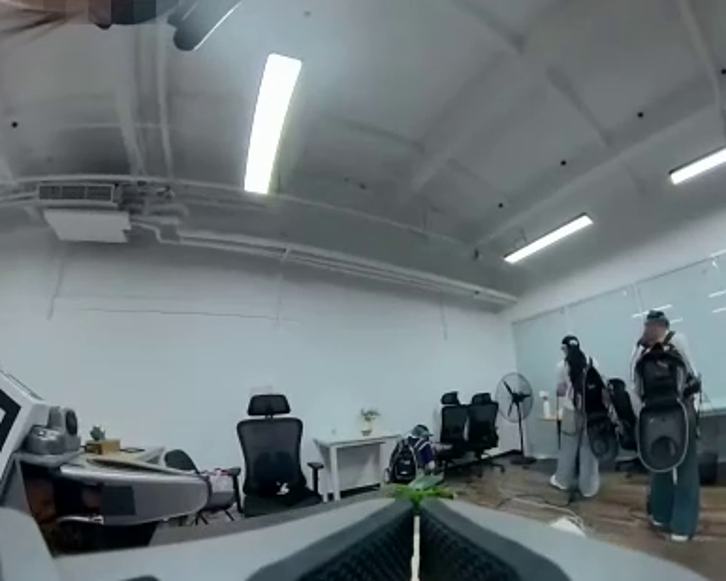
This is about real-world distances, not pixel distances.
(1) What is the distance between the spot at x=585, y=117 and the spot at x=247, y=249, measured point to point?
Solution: 3.74 metres
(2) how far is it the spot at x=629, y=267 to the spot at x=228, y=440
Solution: 5.26 metres
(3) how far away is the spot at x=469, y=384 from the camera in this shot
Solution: 3.97 metres
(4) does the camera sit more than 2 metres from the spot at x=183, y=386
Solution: yes
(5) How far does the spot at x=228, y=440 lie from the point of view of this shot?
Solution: 2.59 metres
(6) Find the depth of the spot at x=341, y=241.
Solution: 3.92 metres
